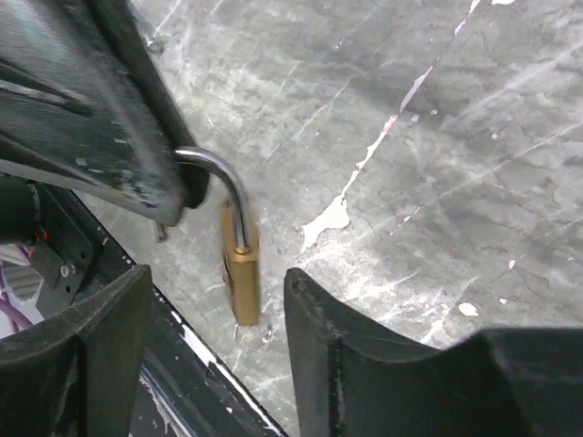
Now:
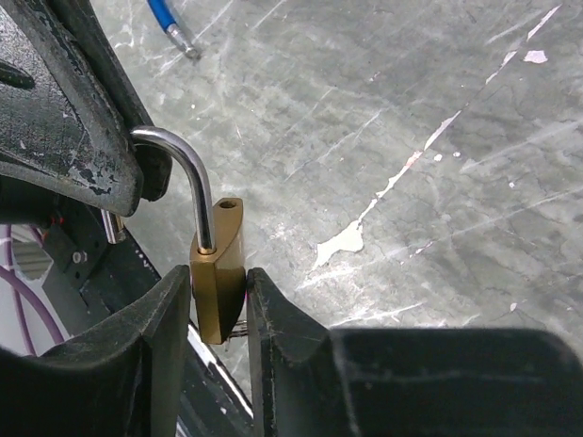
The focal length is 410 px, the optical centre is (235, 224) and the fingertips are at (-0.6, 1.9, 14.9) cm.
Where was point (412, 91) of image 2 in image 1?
[381, 53]
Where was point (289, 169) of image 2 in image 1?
[265, 151]
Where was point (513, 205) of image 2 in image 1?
[499, 157]
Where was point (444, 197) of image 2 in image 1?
[426, 159]
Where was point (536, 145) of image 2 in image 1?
[515, 91]
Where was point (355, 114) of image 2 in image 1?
[325, 85]
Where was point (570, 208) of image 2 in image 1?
[558, 152]
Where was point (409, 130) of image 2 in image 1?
[382, 94]
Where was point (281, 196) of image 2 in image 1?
[260, 181]
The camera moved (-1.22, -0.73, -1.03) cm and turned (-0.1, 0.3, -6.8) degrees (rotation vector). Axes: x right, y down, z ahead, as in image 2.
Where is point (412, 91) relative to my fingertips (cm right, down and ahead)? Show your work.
Same point in image 1: (381, 53)
Lens distortion: small
Without the rotation = (381, 53) rotated by (0.1, -0.3, 6.8) degrees = (398, 71)
Shift in y = 71 - 91 = -20 px
Pixels from centre = 71 - 224 = -153 px
Depth = (focal length * move down - pixels from centre * move ahead) / shift = (410 * (-0.73) - (-153) * (-1.03)) / (-20) = (-299.3 - 157.59) / (-20) = -456.89 / (-20) = 22.8 cm
Right of the camera = (x - centre x) * depth / focal length = (412 - 235) * 22.8 / 410 = 9.8 cm
Down from the camera = (y - centre y) * depth / focal length = (91 - 224) * 22.8 / 410 = -7.4 cm
From the fingertips = (right, down, depth) - fingertips = (9.8, -7.4, 22.8) - (-0.6, 1.9, 14.9) = (10.4, -9.3, 7.9) cm
Between the fingers? no
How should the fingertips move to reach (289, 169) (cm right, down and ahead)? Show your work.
Same point in image 1: (265, 151)
Lens distortion: small
Without the rotation = (265, 151) rotated by (0.1, -0.3, 6.8) degrees = (271, 154)
Shift in x = 271 - 289 = -18 px
Pixels from centre = 271 - 235 = 36 px
Depth = (focal length * move right - pixels from centre * move ahead) / shift = (410 * (-1.22) - 36 * (-1.03)) / (-18) = (-500.2 - (-37.08)) / (-18) = -463.12 / (-18) = 25.7 cm
Right of the camera = (x - centre x) * depth / focal length = (289 - 235) * 25.7 / 410 = 3.4 cm
Down from the camera = (y - centre y) * depth / focal length = (169 - 224) * 25.7 / 410 = -3.4 cm
From the fingertips = (right, down, depth) - fingertips = (3.4, -3.4, 25.7) - (-0.6, 1.9, 14.9) = (4.0, -5.3, 10.8) cm
Between the fingers? no
